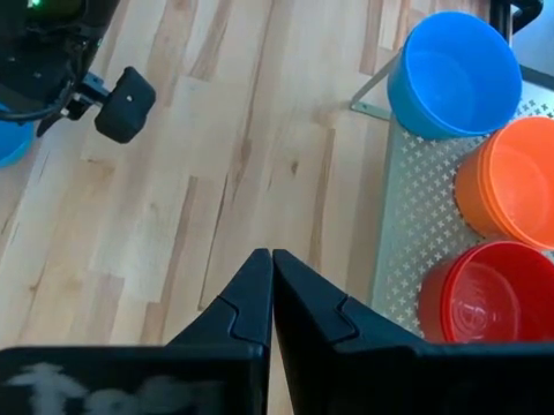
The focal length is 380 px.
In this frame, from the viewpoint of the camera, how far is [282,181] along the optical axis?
0.489 metres

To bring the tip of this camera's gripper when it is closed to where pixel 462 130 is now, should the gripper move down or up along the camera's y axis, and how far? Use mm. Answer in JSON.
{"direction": "up", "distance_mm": 85}

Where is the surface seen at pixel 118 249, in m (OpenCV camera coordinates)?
(-0.183, 0.048, 0.418)

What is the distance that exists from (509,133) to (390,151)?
0.350 feet

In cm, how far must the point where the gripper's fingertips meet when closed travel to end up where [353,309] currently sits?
4.1

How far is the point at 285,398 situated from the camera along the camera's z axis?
0.441 meters

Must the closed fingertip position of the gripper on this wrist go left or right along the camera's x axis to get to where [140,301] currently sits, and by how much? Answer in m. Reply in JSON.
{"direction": "left", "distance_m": 0.156}

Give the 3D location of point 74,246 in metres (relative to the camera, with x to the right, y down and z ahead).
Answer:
(-0.230, 0.044, 0.406)

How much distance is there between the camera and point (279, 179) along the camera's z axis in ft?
1.604

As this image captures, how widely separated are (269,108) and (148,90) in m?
0.178

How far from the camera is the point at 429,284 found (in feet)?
1.138

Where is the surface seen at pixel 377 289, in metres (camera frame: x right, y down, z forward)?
(0.090, 0.074, 0.348)

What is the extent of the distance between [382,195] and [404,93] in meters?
0.095

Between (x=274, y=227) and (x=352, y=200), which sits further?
(x=352, y=200)

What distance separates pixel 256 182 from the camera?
1.572ft

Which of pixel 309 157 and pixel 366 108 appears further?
pixel 366 108

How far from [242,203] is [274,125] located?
11.6 centimetres

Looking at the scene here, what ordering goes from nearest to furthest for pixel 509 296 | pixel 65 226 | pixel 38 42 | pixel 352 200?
pixel 38 42, pixel 509 296, pixel 65 226, pixel 352 200

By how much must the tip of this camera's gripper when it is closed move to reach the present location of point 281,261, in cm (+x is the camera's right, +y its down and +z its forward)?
(0.0, -0.4, -1.3)

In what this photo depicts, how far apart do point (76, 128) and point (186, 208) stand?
16.3 cm

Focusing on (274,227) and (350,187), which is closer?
(274,227)

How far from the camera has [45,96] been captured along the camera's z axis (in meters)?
0.275

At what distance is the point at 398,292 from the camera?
13.89 inches

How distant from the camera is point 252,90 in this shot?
0.502 metres

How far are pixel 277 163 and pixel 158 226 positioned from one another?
6.75 inches

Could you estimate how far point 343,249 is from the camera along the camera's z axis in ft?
1.622

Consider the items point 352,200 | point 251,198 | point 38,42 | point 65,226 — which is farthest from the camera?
point 352,200
